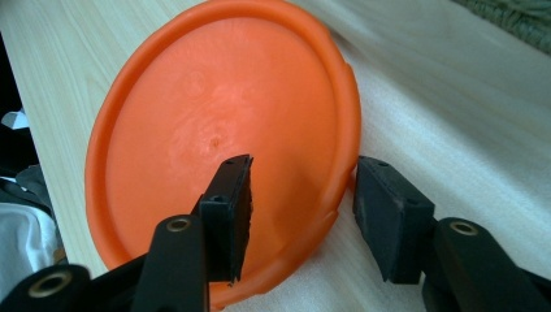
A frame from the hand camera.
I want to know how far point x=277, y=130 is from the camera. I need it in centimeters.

12.7 cm

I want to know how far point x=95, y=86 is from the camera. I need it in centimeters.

20.9 cm

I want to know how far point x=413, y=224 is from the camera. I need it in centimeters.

6.7 cm

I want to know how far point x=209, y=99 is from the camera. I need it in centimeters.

14.8 cm

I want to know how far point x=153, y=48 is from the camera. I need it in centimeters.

16.1 cm

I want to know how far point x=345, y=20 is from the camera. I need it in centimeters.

13.7 cm

